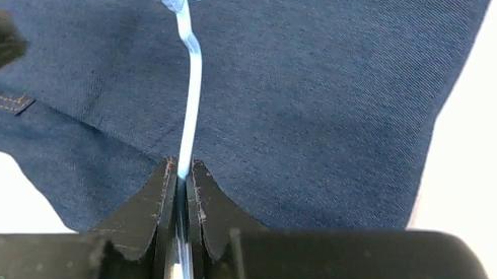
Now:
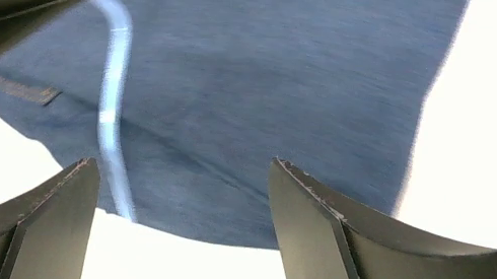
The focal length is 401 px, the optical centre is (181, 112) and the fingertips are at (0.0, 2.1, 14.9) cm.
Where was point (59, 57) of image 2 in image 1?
[34, 62]
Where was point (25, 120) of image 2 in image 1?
out of view
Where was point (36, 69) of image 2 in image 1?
[8, 75]
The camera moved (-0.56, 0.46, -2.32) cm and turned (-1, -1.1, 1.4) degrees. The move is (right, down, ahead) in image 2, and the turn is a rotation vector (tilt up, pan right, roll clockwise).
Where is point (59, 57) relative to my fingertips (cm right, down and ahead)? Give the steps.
Match in image 1: (34, 62)
Lens distortion: small
Corrected for the turn = (34, 62) rotated by (1, 1.1, -1.4) degrees = (41, 59)
Parallax in x = 41 - 59 = -18 px
Pixels from centre = 41 - 181 = -140 px
Depth = (focal length · move right - pixels from centre · move ahead) / parallax = (401 · (-0.56) - (-140) · (-2.32)) / (-18) = (-224.56 - 324.8) / (-18) = -549.36 / (-18) = 30.5 cm
Right of the camera = (x - centre x) · depth / focal length = (59 - 181) · 30.5 / 401 = -9.3 cm
Down from the camera = (y - centre y) · depth / focal length = (57 - 112) · 30.5 / 401 = -4.2 cm
Offset = (right, down, depth) - fingertips = (-9.3, -4.2, 30.5) - (0.0, 2.1, 14.9) = (-9.3, -6.3, 15.6) cm
Between the fingers? no
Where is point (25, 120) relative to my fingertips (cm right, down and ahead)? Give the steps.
Match in image 1: out of view, so can't triangulate
Depth ≈ 31.2 cm
Right of the camera = (x - centre x) · depth / focal length = (25 - 181) · 31.2 / 401 = -12.1 cm
Down from the camera = (y - centre y) · depth / focal length = (120 - 112) · 31.2 / 401 = 0.6 cm
Offset = (right, down, depth) - fingertips = (-12.1, 0.6, 31.2) - (0.0, 2.1, 14.9) = (-12.1, -1.5, 16.3) cm
Between the fingers? no
